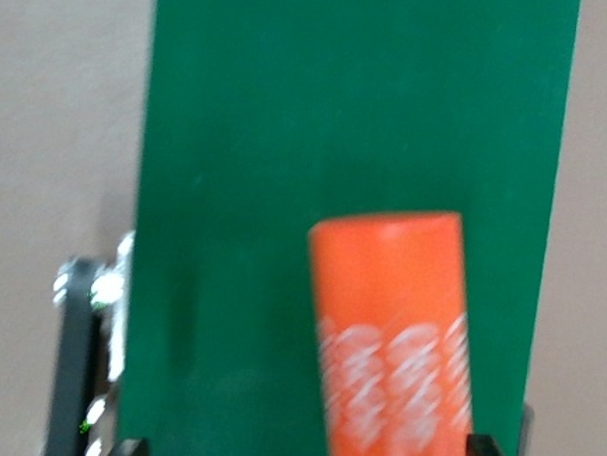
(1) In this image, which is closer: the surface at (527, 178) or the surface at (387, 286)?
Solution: surface at (387, 286)
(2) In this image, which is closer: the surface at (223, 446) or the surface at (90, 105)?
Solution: surface at (223, 446)
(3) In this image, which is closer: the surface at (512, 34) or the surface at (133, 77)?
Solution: surface at (512, 34)
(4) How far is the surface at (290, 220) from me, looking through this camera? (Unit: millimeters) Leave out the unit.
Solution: 188
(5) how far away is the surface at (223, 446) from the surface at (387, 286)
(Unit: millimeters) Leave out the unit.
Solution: 91
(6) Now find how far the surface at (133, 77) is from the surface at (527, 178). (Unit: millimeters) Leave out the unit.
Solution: 170
